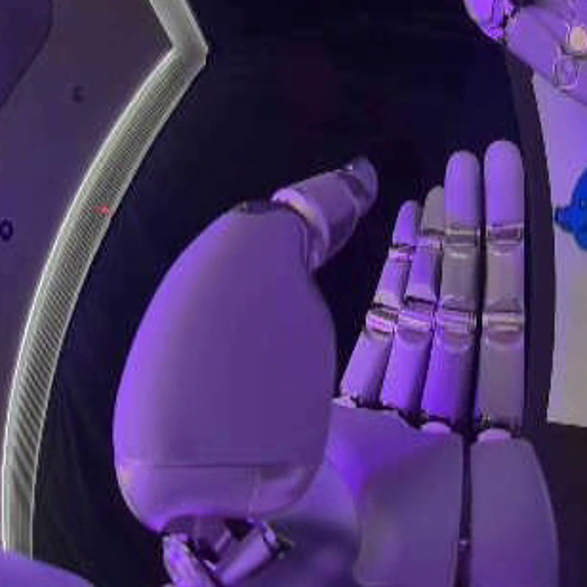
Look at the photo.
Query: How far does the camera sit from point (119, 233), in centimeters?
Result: Approximately 99.4 cm.
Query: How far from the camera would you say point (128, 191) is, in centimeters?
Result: Approximately 108.0 cm.
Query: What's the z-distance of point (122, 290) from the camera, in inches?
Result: Approximately 34.9 in.
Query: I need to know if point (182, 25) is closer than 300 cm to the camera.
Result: Yes.
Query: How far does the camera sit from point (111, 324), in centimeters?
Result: Approximately 85.7 cm.
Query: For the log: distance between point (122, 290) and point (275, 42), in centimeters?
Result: Approximately 124.2 cm.
